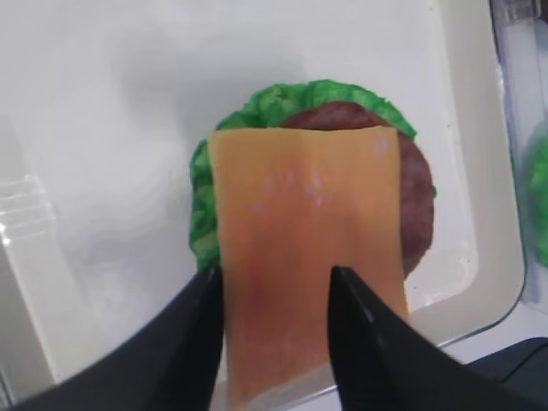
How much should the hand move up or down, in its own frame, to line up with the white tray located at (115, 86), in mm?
up by 44

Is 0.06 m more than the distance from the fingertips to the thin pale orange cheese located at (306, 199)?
Yes.

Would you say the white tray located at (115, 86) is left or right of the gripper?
left

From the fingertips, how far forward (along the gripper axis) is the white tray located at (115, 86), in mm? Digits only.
82

